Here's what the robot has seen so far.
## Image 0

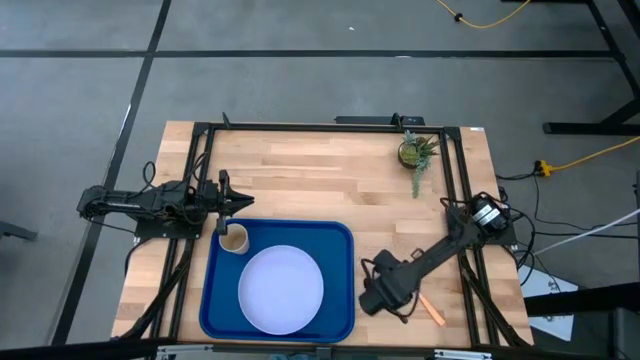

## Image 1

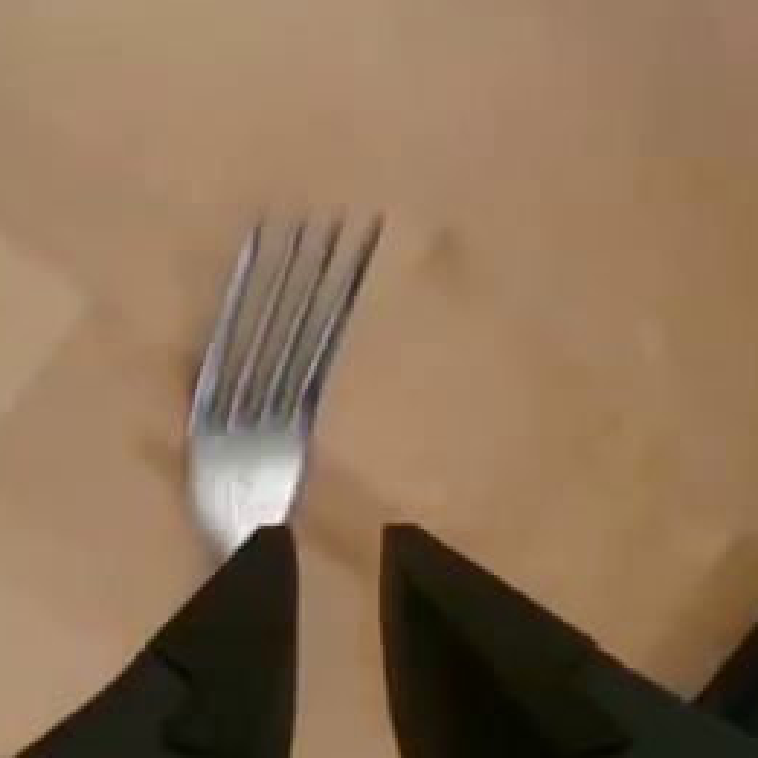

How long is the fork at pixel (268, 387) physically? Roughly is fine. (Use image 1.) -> 7 cm
